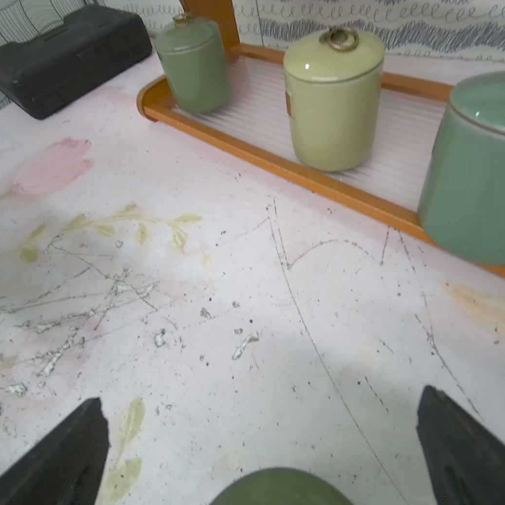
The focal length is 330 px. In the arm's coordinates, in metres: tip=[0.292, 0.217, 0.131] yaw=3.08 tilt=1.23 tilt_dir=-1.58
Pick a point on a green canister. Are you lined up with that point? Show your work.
Green canister: at (283, 497)
Going straight down, the gripper lands at: (294, 481)
Offset right in the image ≈ 0.002 m
Offset up in the image ≈ -0.014 m
Image right, in the arm's axes = (cos(yaw), sin(yaw)) = (cos(3.08), sin(3.08)) = (-0.998, 0.062)
Image up, in the arm's axes = (-sin(yaw), cos(yaw)) = (-0.062, -0.998)
Move = offset right × image right + offset up × image up = 0.002 × (-0.998, 0.062) + (-0.014) × (-0.062, -0.998) = (-0.001, 0.014) m
Target = tip + move = (0.292, 0.217) + (-0.001, 0.014) = (0.291, 0.231) m
Distance to move = √((-0.001)² + 0.014²) = 0.014 m
Lined up (within 0.02 m)? 0.014 < 0.02, so yes
